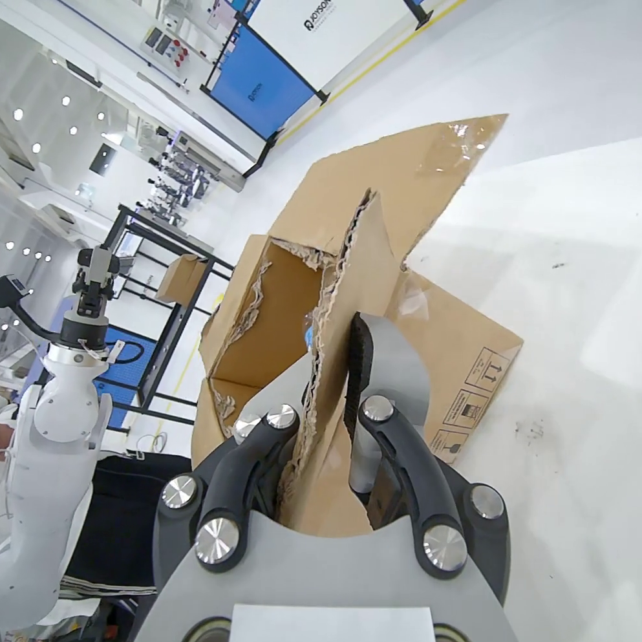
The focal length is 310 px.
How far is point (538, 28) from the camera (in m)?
1.28
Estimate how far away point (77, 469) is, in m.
0.43
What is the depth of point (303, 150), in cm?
313.3
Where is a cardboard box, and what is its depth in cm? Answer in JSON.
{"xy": [181, 278], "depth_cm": 136.3}
